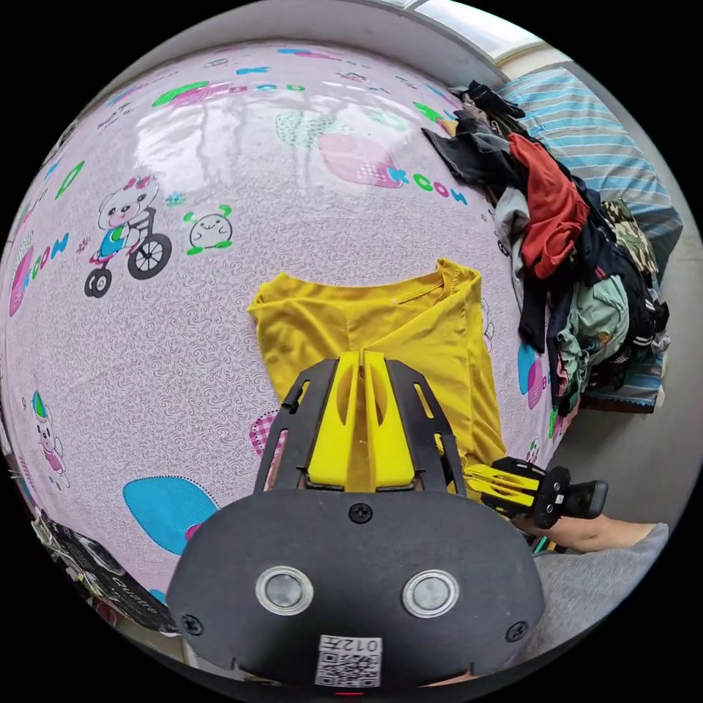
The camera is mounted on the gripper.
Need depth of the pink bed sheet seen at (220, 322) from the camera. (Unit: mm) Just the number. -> 157
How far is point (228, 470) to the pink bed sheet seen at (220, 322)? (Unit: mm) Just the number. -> 138
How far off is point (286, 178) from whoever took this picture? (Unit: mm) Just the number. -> 176
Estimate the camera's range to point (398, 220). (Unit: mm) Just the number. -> 233
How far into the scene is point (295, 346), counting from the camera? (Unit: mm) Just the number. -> 169
